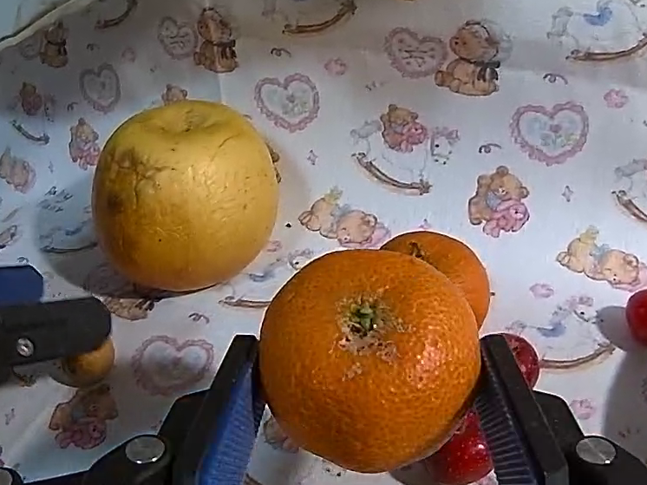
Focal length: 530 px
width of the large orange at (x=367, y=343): 5 cm
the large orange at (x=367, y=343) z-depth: 10 cm
